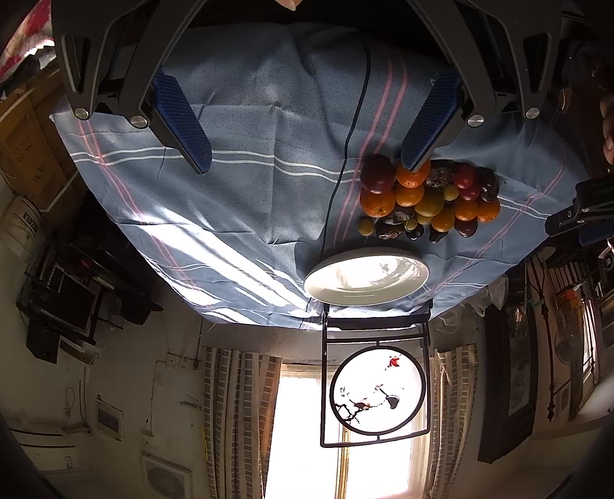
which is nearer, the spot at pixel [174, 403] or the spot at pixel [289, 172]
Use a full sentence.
Comparing how far the spot at pixel [174, 403] and the spot at pixel [289, 172] are from the camera, the nearer is the spot at pixel [289, 172].
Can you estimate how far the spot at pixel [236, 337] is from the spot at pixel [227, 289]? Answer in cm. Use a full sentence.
The direct distance between the spot at pixel [227, 289] and the spot at pixel [236, 337] works out to 85.7cm.
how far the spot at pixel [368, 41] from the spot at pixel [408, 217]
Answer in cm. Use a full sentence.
distance from the spot at pixel [368, 41] to the spot at pixel [408, 217] is roughly 22.5cm
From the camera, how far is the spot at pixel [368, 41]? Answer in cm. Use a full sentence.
In camera coordinates, the spot at pixel [368, 41] has a depth of 14.6cm.
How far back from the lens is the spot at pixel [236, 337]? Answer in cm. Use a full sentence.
The scene depth at the spot at pixel [236, 337] is 128.4cm.
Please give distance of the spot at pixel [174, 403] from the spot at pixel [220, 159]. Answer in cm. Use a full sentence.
In the real scene, the spot at pixel [174, 403] and the spot at pixel [220, 159] are separated by 151.0cm, point to point.
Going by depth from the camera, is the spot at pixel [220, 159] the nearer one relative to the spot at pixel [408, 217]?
Yes.
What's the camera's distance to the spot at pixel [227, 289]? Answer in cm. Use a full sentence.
The spot at pixel [227, 289] appears at a camera distance of 59.3cm.
